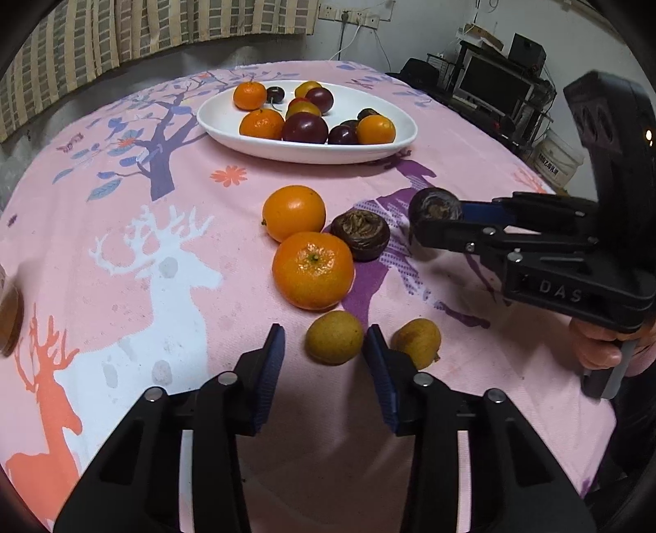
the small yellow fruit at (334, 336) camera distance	110 mm
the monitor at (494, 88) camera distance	896 mm
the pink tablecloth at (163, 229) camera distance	153 mm
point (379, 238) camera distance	154 mm
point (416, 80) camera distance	934 mm
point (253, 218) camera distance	169 mm
